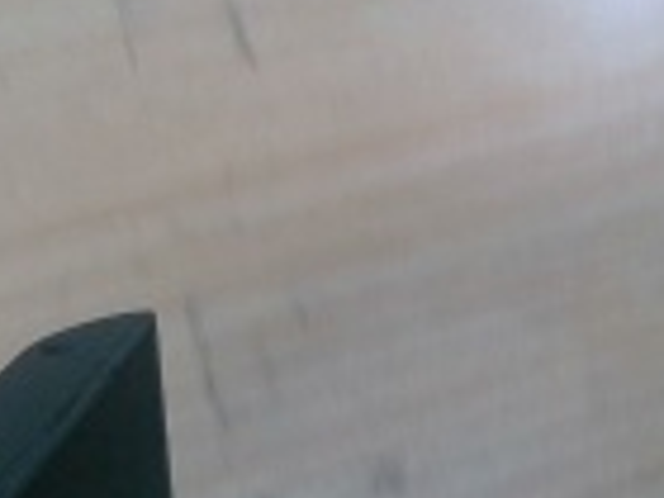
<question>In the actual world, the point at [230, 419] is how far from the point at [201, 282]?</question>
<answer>About 27mm, straight-line.</answer>
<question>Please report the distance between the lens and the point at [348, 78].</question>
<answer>That's 205mm.</answer>
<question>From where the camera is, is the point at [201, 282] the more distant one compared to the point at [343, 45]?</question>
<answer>nope</answer>
